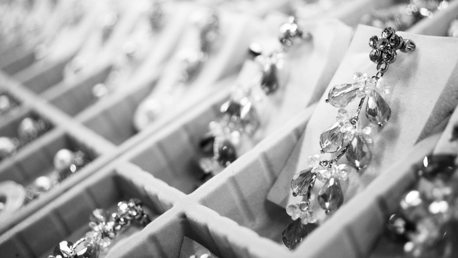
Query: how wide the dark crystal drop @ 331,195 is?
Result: 0.8 cm
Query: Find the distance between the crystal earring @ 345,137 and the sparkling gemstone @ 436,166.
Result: 3.2 cm
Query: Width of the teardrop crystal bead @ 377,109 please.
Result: 0.7 cm
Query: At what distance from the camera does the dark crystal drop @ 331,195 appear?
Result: 18.2 cm
